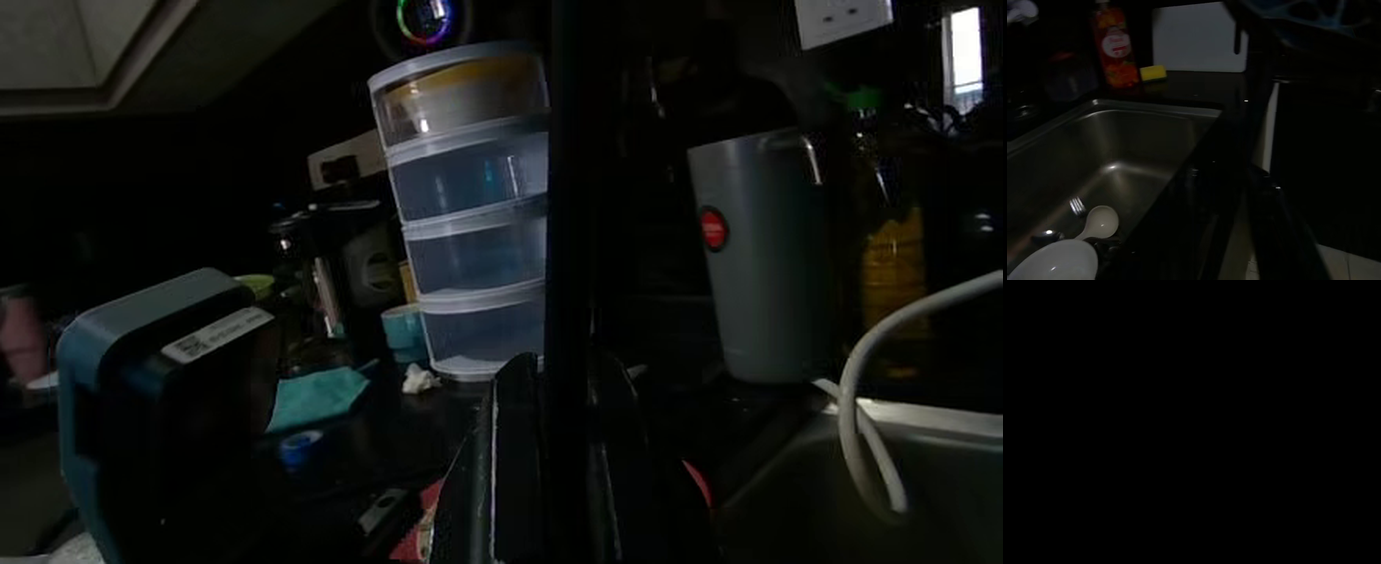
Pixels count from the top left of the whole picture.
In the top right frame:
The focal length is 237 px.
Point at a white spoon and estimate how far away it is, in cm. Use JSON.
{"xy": [1100, 220], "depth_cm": 50.8}
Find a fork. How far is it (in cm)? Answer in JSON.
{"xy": [1077, 205], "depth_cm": 55.3}
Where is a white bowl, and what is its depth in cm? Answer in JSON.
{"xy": [1054, 262], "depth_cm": 43.9}
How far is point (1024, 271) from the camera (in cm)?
41.9
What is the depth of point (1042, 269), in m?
0.430
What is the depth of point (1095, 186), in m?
0.608
